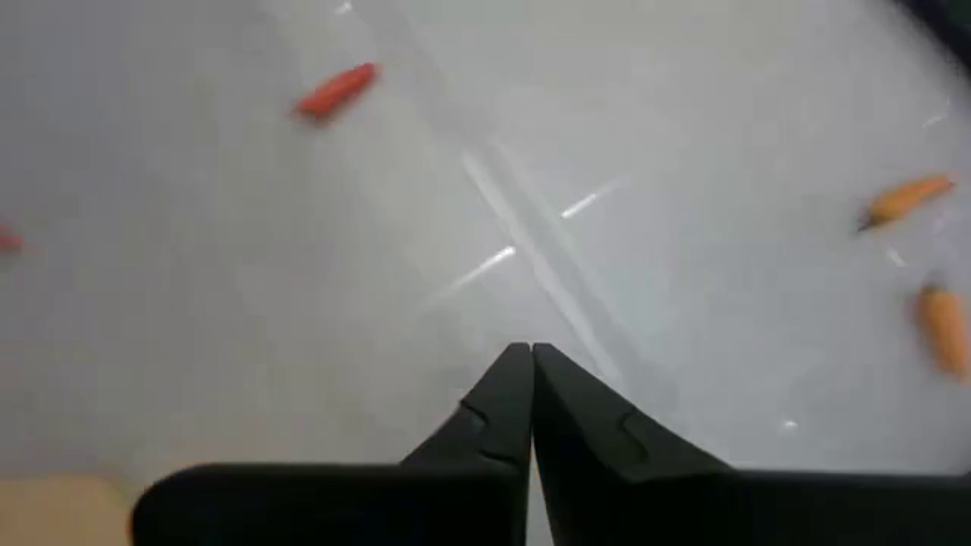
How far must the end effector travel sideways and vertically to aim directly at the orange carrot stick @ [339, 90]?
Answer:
0.103 m to the left and 0.057 m up
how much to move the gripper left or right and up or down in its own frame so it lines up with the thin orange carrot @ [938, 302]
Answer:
0.247 m to the right and 0.056 m down
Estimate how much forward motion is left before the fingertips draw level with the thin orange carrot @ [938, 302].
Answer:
~0.159 m
